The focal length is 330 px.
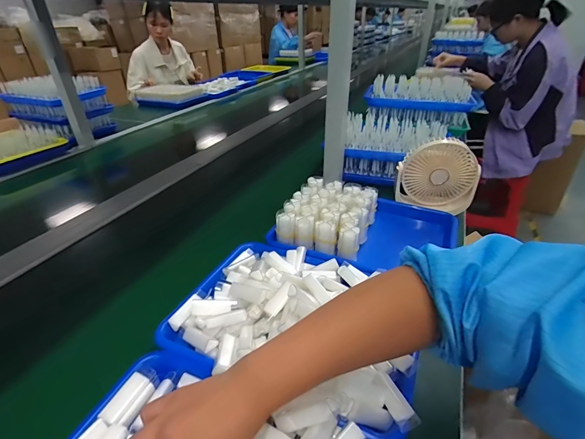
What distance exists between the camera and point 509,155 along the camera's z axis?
145.7 centimetres

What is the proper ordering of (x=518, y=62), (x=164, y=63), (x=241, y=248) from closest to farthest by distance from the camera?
(x=241, y=248), (x=518, y=62), (x=164, y=63)

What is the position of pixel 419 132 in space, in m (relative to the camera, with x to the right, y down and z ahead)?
(0.320, -0.219, 0.824)

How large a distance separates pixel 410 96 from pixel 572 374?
0.922 meters

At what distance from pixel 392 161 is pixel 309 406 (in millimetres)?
610

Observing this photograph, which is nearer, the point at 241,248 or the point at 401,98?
the point at 241,248

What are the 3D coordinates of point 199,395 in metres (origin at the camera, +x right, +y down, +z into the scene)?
(-0.078, 0.146, 0.270)

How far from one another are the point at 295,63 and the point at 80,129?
1.663m

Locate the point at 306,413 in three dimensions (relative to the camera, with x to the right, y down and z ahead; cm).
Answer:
(1.5, 19.6, 32.9)

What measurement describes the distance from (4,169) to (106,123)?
15.35 inches

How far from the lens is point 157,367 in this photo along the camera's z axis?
39.7 centimetres

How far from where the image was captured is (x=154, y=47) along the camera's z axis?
72.84 inches

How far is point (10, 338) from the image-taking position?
55.9cm

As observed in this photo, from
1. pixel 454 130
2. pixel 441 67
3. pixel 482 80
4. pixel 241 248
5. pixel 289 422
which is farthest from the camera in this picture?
pixel 441 67

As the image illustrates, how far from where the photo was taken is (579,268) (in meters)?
0.232

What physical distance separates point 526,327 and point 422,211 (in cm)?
48.1

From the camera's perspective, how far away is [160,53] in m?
1.844

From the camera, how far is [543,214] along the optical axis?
210.6 cm

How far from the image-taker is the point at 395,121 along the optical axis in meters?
0.892

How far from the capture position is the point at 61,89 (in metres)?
1.019

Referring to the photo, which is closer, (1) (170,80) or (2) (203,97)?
(2) (203,97)

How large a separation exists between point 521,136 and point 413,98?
740mm

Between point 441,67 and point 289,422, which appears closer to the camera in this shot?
point 289,422
